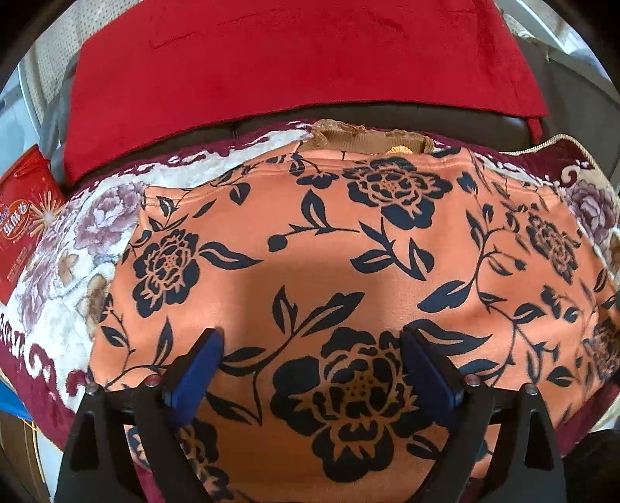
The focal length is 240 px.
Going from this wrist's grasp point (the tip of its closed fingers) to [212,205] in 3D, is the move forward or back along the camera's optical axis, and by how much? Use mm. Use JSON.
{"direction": "forward", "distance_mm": 37}

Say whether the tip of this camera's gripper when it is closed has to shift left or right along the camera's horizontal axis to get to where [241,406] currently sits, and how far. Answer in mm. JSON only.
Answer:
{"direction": "left", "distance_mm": 30}

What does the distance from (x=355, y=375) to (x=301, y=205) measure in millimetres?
103

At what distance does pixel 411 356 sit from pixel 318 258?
0.225 feet

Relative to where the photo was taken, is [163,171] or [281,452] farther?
[163,171]

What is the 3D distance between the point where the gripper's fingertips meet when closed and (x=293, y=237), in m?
0.05

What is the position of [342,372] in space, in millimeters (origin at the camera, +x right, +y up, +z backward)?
(15, -48, -96)

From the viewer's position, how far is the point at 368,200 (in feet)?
0.47

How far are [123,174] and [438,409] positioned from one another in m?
0.48

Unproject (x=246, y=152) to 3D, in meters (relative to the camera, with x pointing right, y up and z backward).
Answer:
(-0.084, 0.149, -0.289)

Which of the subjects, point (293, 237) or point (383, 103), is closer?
point (293, 237)

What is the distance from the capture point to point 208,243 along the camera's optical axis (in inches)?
5.78

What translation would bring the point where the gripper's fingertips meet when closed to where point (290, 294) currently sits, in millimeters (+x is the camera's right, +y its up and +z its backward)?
(-9, 19, 12)

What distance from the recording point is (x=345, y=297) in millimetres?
115

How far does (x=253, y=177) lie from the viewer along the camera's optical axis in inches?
6.77

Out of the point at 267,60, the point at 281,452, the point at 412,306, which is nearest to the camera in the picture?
the point at 281,452

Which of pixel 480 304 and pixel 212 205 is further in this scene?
pixel 212 205

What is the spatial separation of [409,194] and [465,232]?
0.04 metres

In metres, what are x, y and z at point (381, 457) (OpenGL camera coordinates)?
(0.030, -0.081, -0.071)

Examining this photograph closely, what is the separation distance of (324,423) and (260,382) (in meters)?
0.03

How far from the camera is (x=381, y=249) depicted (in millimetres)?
126

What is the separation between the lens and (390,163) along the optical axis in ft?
0.54

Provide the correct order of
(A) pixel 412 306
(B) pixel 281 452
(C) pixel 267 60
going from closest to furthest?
(B) pixel 281 452, (A) pixel 412 306, (C) pixel 267 60

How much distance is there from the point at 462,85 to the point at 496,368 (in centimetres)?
50.1

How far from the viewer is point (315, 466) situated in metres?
0.07

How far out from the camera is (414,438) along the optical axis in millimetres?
74

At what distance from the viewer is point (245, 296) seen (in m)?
0.12
